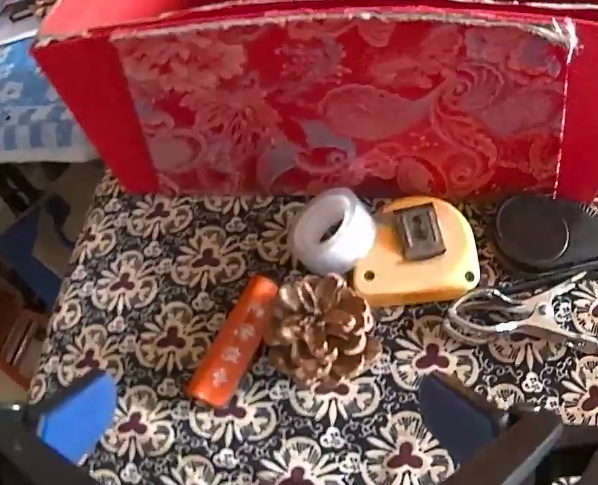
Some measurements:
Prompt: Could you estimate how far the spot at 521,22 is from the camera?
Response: about 0.161m

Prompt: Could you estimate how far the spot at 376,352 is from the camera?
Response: about 0.225m

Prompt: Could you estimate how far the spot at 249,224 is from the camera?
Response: about 0.285m

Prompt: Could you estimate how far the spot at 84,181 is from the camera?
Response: about 0.737m

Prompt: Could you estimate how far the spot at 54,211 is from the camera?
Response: about 0.753m

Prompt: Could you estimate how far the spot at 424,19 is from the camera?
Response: about 0.169m

